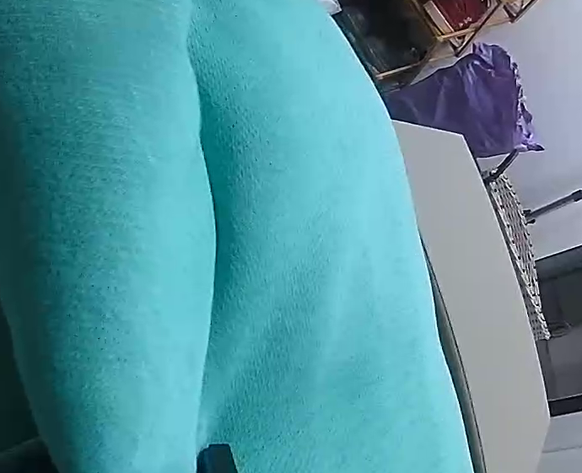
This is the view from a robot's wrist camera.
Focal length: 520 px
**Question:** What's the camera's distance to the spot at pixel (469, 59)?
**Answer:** 124.6 centimeters.

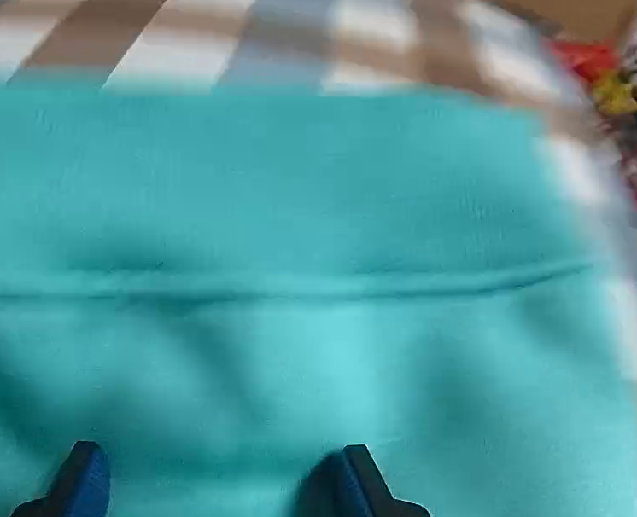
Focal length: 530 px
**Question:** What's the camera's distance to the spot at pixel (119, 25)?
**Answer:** 32.0 centimeters.

